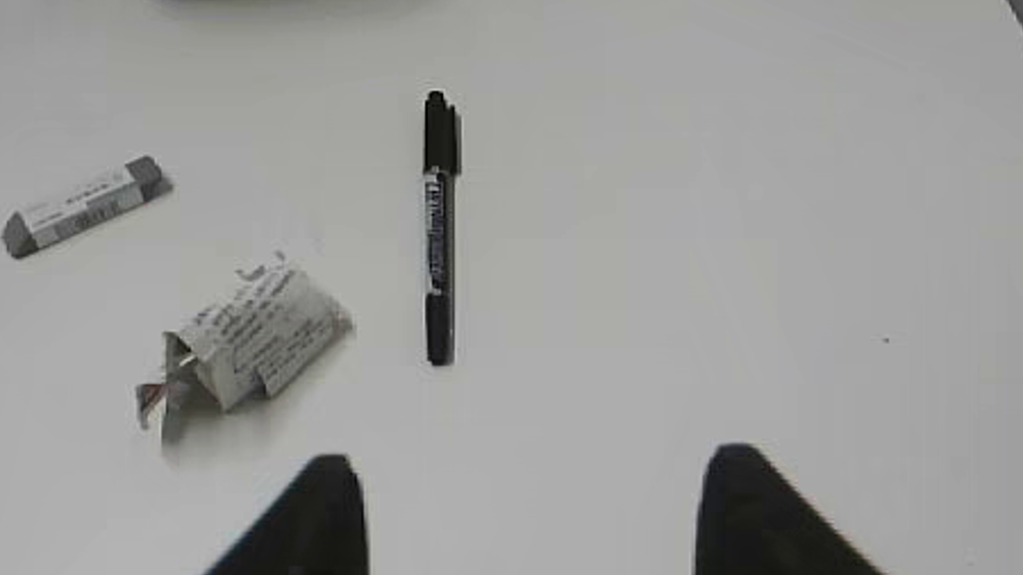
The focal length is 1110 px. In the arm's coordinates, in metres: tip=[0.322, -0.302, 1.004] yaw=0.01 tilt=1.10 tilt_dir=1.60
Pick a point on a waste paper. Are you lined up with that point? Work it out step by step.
Waste paper: pixel (248, 339)
Going straight down, the gripper lands: below the image
Gap right in the image ≈ -0.100 m
Gap up in the image ≈ 0.172 m
Image right, in the arm's axes = (cos(yaw), sin(yaw)) = (cos(0.01), sin(0.01)) = (1.000, 0.010)
Image up, in the arm's axes = (-sin(yaw), cos(yaw)) = (-0.010, 1.000)
Move = gap right * image right + gap up * image up = -0.100 * (1.000, 0.010) + 0.172 * (-0.010, 1.000) = (-0.102, 0.171) m
Goal = tip + move = (0.322, -0.302) + (-0.102, 0.171) = (0.220, -0.131) m
Distance to move = sqrt((-0.102)^2 + 0.171^2) = 0.199 m
Lined up (within 0.02 m)? 0.199 >= 0.02, so no
